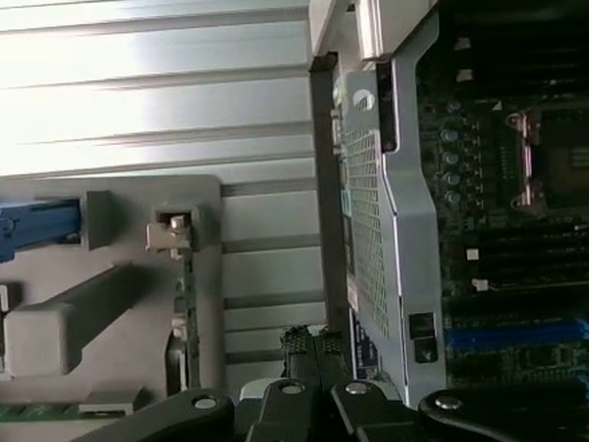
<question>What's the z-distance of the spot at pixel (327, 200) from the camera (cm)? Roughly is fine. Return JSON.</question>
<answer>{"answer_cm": 35}</answer>
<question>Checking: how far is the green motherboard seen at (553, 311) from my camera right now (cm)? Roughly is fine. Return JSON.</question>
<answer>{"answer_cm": 36}</answer>
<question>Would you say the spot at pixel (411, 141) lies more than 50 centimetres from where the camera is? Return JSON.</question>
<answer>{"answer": false}</answer>
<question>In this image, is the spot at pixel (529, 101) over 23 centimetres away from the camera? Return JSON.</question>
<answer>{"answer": true}</answer>
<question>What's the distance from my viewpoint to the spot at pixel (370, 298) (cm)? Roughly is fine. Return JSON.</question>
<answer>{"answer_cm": 28}</answer>
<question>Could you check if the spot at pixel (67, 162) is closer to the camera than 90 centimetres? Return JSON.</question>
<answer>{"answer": true}</answer>
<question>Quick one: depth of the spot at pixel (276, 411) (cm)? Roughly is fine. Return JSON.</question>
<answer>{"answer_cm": 10}</answer>
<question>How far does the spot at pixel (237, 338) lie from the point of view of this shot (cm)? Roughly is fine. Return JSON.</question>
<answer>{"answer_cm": 38}</answer>
